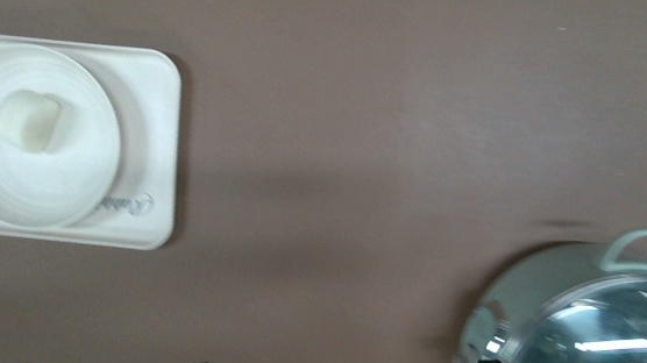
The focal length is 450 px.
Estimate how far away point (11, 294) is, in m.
0.53
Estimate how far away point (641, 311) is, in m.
0.44
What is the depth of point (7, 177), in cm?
51.0
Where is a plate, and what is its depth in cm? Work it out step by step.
Position in the image: (50, 189)
Edge pixels: (60, 54), (60, 226)
Apparent size = 226 - 54 = 172 px
Physical size: about 19.3 cm
Depth = focal length * physical size / apparent size = 450 * 19.3 / 172 = 50.5 cm
